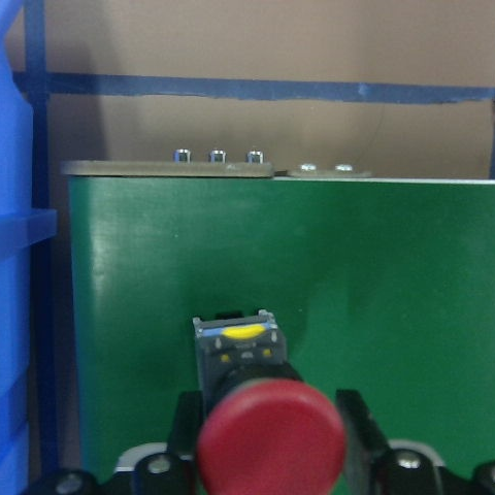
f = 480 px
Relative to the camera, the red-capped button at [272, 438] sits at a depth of 13.1 centimetres.
